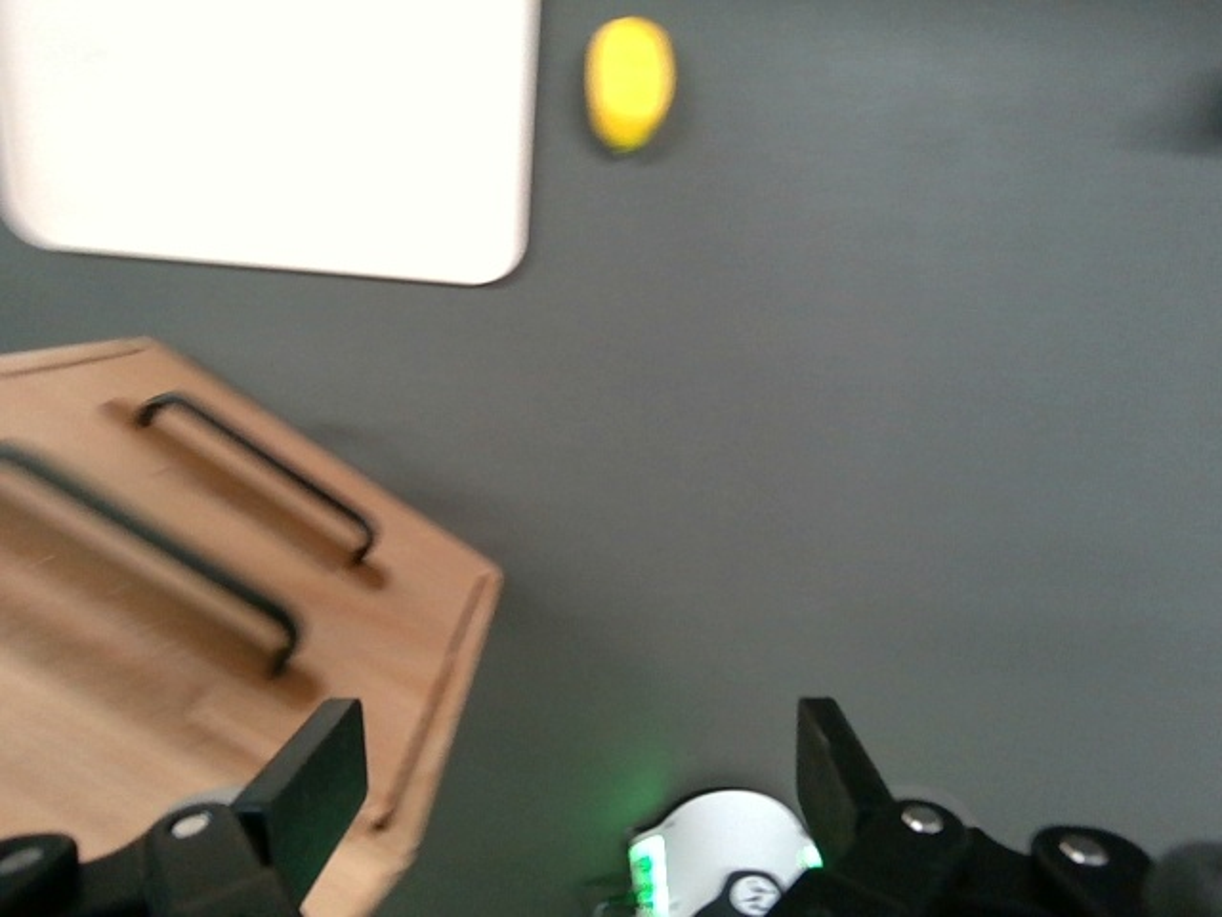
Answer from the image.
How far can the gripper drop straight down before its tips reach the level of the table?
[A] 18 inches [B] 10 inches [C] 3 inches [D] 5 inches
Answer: [A] 18 inches
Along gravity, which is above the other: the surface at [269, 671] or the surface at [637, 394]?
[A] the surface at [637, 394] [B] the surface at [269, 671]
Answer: [B] the surface at [269, 671]
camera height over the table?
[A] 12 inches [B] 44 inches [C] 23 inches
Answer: [C] 23 inches
